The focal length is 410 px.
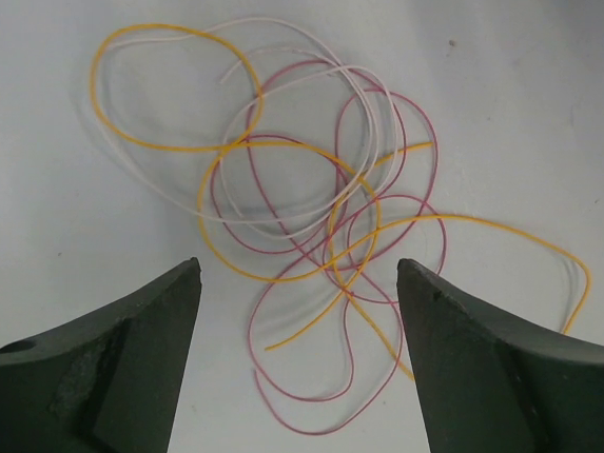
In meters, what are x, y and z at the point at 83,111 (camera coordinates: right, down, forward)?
(-0.123, -0.065, 0.230)

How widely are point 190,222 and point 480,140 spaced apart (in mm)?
173

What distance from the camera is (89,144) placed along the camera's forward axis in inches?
9.17

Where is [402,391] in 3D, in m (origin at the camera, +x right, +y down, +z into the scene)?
(0.062, 0.103, 0.256)

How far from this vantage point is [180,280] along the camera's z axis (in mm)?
128

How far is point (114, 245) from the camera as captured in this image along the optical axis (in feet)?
0.793

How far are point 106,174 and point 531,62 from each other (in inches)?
9.80

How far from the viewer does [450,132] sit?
23.3cm

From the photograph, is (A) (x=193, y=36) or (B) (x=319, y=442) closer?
(A) (x=193, y=36)

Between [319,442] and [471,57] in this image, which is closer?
[471,57]

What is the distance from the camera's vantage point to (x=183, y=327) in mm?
131

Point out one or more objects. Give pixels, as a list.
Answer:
- whitish cable [151,181]
- dark pink cable [314,433]
- orange cable [467,218]

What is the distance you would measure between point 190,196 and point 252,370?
11.2 cm

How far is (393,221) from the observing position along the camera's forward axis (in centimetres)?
24.0

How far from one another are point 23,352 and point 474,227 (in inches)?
8.95

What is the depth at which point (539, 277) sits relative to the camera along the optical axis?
246 millimetres

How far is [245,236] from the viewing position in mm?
241
